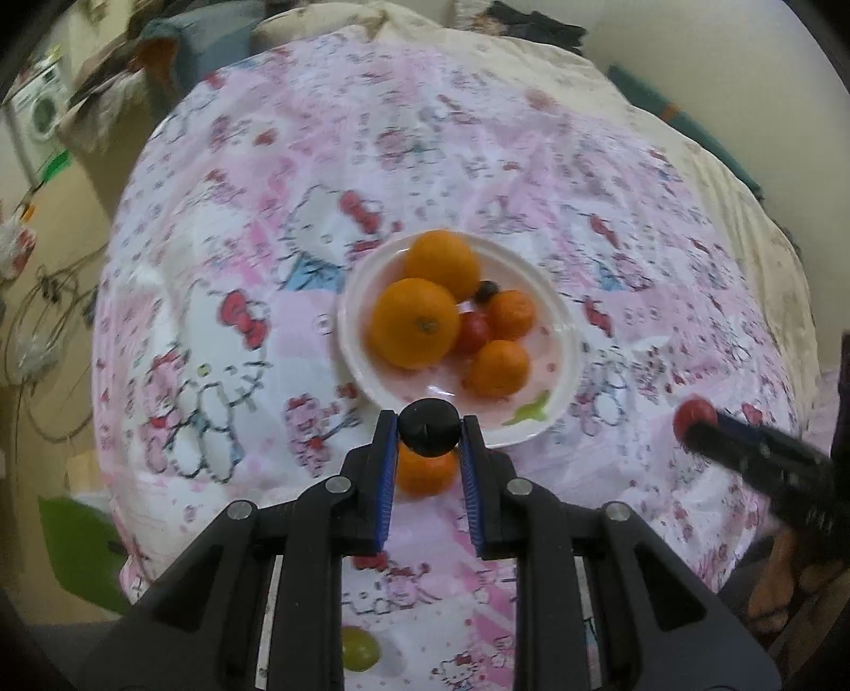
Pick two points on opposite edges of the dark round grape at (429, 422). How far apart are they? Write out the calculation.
Real span ≈ 2.2 cm
Endpoints: (429, 398), (429, 457)
Span in pixels = 457 − 398 = 59 px
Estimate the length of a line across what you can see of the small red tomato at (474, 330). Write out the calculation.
Real span ≈ 3.7 cm
Endpoints: (469, 357), (479, 311)
Span in pixels = √((479 − 469)² + (357 − 311)²) = 47 px
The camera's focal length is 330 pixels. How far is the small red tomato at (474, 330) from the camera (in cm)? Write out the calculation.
Distance = focal length × real span / span in pixels = 330 × 3.7 / 47 = 26.0 cm
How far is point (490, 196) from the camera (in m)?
0.354
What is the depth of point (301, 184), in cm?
28.9
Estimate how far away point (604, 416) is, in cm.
25.2
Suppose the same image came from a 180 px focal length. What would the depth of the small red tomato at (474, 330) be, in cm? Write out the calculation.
Distance = focal length × real span / span in pixels = 180 × 3.7 / 47 = 14.2 cm
